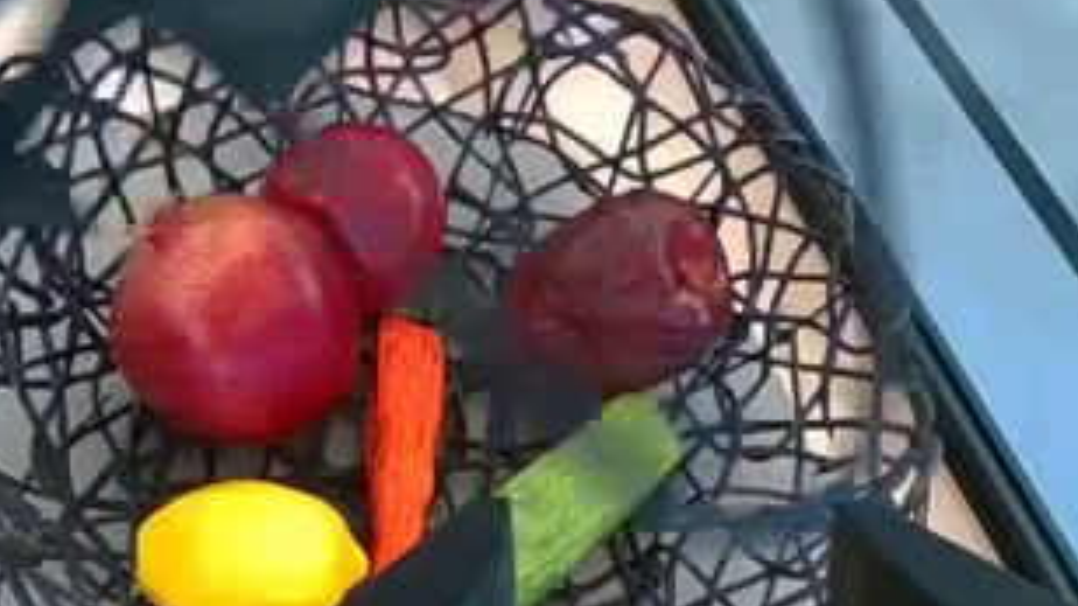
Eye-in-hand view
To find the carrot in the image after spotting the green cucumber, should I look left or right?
Left
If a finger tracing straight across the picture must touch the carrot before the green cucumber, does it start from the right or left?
Left
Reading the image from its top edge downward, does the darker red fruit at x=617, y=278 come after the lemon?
No
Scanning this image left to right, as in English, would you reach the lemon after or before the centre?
Before
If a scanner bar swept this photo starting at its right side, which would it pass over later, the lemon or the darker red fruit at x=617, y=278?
The lemon
